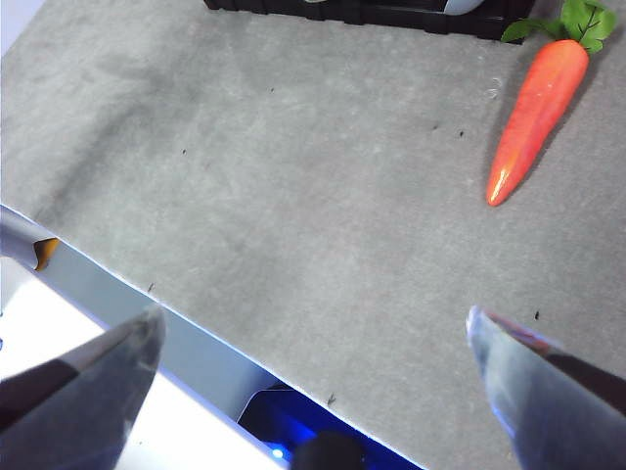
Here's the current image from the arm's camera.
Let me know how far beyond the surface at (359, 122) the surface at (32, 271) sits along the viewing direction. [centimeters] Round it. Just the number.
9
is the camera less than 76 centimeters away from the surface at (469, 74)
Yes
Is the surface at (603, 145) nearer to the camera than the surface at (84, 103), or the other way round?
surface at (603, 145)
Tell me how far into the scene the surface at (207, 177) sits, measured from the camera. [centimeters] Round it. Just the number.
47
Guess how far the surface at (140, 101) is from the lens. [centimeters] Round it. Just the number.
56
